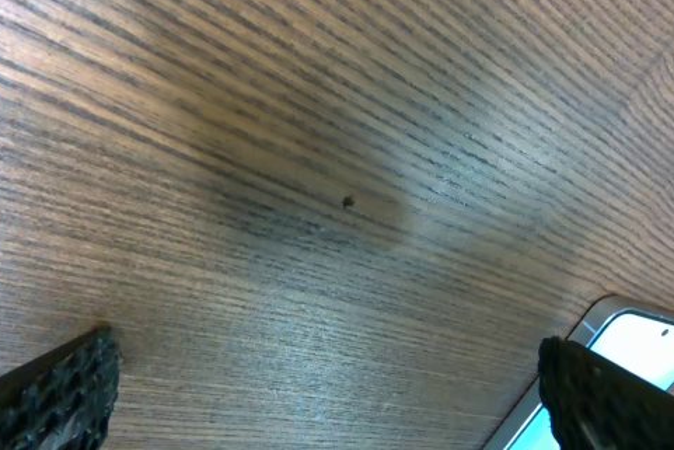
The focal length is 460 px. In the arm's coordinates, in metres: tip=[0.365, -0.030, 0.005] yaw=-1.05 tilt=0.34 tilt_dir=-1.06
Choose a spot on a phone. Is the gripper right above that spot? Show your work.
Phone: at (650, 339)
Going straight down, the gripper lands at: (309, 304)
Gap right in the picture ≈ 0.125 m
Gap up in the picture ≈ -0.044 m
Picture right, in the arm's axes = (cos(yaw), sin(yaw)) = (cos(-1.05), sin(-1.05)) = (0.498, -0.867)
Picture up, in the arm's axes = (-sin(yaw), cos(yaw)) = (0.867, 0.498)
Move = gap right × picture right + gap up × picture up = 0.125 × (0.498, -0.867) + (-0.044) × (0.867, 0.498) = (0.024, -0.130) m
New position = tip + move = (0.365, -0.030) + (0.024, -0.130) = (0.389, -0.160) m
Length of the move = √(0.024² + (-0.130)²) = 0.132 m
Lined up (within 0.02 m)? 0.132 ≥ 0.02, so no
